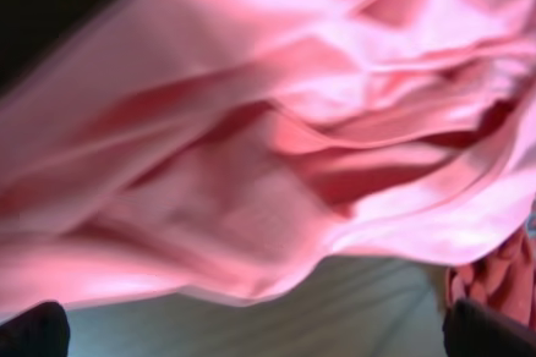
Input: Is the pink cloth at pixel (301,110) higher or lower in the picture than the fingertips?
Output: Higher
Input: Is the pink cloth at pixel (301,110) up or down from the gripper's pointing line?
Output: Up
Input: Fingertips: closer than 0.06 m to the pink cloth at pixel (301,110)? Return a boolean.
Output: False
